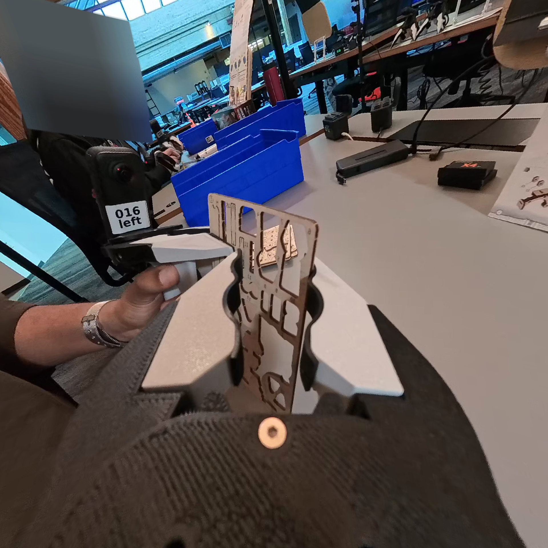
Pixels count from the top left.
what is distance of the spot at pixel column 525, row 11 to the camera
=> 23.7 cm
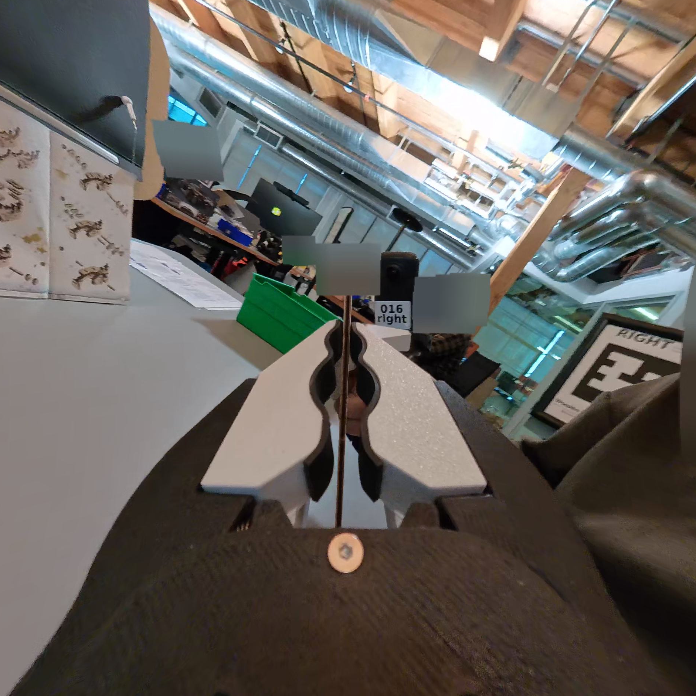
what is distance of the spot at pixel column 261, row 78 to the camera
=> 461.4 cm
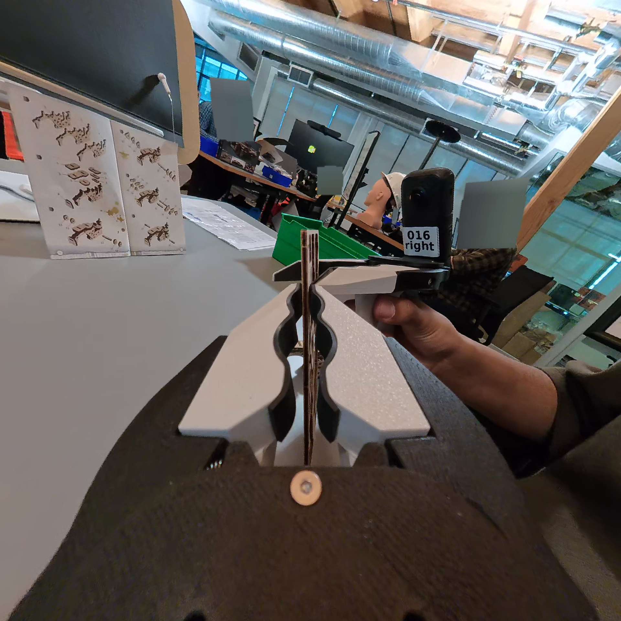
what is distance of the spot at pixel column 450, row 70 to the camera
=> 366.1 cm
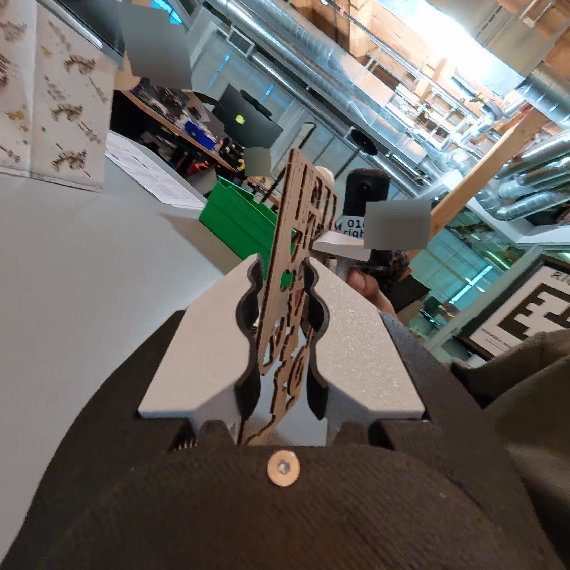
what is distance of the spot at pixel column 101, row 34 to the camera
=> 33.5 cm
